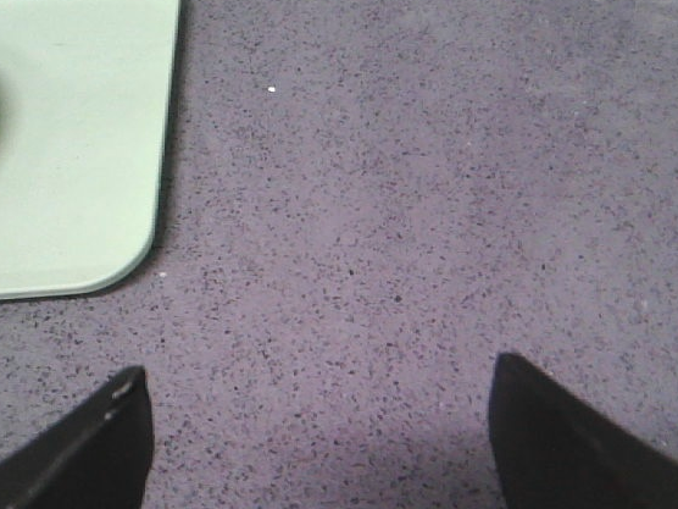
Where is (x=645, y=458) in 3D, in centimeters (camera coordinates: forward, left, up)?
(8.0, -3.9, -2.6)

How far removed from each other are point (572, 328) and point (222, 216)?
18.2cm

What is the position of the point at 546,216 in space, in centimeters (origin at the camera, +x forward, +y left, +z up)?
(31.8, -10.8, 2.0)

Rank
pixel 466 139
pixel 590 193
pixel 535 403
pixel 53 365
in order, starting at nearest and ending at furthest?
1. pixel 535 403
2. pixel 53 365
3. pixel 590 193
4. pixel 466 139

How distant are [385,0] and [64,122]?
0.233 metres

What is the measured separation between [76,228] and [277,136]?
0.124 meters

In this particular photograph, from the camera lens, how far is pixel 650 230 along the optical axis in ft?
1.022

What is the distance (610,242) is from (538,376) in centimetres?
22.9

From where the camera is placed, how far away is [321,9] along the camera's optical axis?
42.1cm

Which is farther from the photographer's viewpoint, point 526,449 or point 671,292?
point 671,292

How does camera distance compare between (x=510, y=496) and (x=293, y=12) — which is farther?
(x=293, y=12)

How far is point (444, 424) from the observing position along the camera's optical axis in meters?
0.259

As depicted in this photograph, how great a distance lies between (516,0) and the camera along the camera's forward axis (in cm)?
42.0

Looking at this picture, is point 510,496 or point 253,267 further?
point 253,267

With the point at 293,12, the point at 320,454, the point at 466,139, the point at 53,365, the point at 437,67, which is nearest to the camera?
the point at 320,454

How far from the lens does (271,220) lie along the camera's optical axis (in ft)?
1.047

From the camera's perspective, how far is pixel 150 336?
0.283 meters

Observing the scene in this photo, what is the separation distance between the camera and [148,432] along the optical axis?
10.8 centimetres

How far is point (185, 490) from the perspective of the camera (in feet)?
0.807

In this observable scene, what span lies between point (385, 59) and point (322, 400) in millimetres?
231

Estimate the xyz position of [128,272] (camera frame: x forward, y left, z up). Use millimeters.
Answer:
(293, 103, -9)

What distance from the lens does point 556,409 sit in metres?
0.093

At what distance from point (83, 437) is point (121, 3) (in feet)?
1.365
